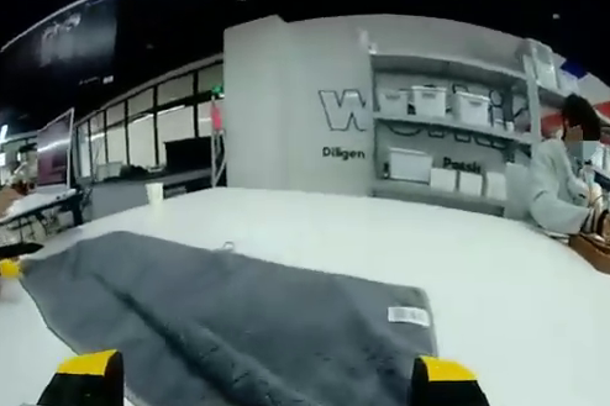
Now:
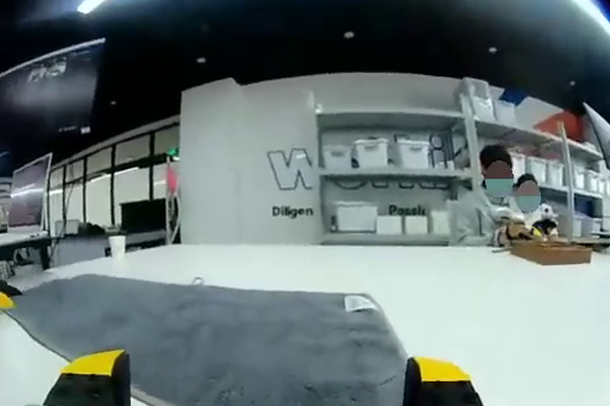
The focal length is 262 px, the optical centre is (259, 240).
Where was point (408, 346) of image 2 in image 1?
hidden
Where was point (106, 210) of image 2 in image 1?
[150, 150]
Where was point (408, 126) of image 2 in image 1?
[467, 78]
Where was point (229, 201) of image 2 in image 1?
[277, 140]
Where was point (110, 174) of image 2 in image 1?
[153, 114]
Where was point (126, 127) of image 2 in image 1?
[166, 68]
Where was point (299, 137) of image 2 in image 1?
[352, 78]
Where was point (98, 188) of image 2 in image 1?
[141, 128]
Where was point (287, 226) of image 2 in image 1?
[337, 168]
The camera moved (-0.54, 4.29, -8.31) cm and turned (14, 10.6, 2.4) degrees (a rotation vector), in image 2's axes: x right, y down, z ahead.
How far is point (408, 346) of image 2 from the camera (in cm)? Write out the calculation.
In image 1: hidden, so can't triangulate
Depth by eye ≈ 25.1 cm
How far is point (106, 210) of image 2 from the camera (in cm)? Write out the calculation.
In image 1: (150, 150)
Lens distortion: too large to triangulate
Depth by eye ≈ 437.6 cm
